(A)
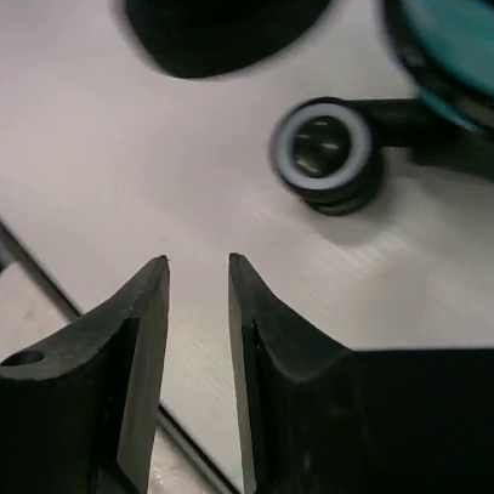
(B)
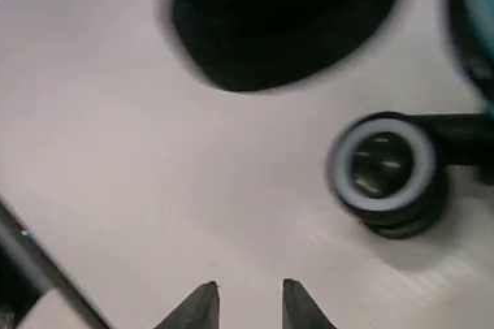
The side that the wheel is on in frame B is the right.
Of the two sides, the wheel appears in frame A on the right.
